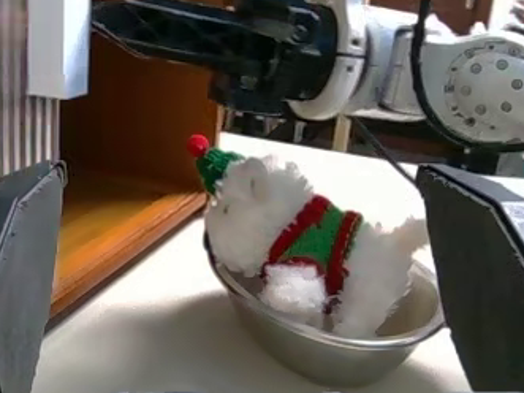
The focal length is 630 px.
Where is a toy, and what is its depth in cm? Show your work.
Position in the image: (331, 270)
Endpoints: (210, 204), (406, 291)
Apparent size = sqrt((406 - 210)**2 + (291 - 204)**2) = 214 px
Real size ~ 11.4 cm
Distance from the camera = focal length * real size / apparent size = 630 * 11.4 / 214 = 33.6 cm
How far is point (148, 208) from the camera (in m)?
0.483
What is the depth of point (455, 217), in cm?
9.6
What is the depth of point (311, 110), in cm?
33.8
